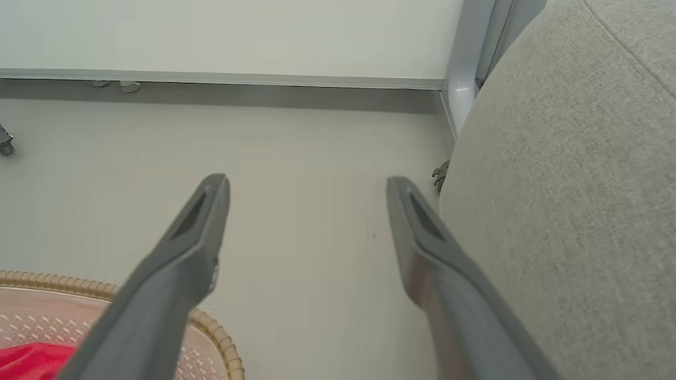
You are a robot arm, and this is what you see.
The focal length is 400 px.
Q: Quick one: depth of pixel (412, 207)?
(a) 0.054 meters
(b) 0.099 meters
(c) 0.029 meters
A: b
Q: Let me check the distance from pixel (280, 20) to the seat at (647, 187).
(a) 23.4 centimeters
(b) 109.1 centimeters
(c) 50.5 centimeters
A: c
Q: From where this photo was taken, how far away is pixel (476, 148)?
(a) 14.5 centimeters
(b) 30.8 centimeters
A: b
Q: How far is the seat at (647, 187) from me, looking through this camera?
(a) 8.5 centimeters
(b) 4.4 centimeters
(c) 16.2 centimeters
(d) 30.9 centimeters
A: c
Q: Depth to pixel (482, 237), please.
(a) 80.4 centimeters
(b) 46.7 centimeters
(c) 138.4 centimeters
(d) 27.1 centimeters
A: d
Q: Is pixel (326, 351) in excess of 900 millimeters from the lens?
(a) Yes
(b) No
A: b
